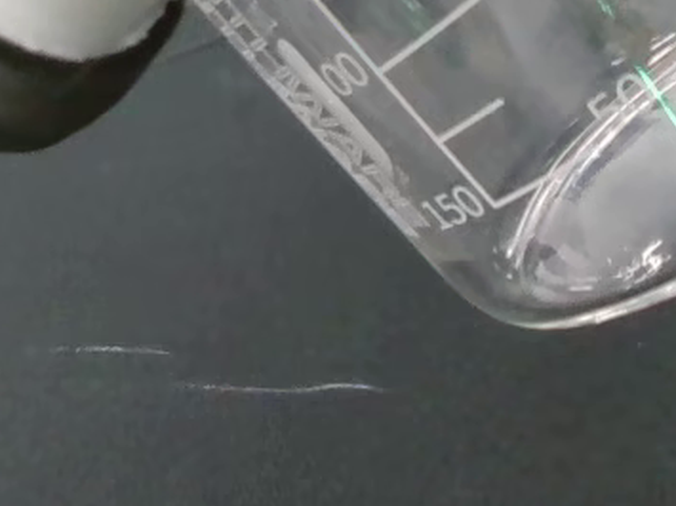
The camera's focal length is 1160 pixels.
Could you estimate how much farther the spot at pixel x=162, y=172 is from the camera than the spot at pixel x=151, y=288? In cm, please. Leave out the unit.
6.6

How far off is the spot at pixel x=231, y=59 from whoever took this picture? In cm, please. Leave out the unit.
52.9

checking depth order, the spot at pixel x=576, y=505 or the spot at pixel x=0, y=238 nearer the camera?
spot at pixel x=576, y=505

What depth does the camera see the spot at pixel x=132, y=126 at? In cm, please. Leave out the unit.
51.3

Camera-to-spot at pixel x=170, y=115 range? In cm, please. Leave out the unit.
50.6

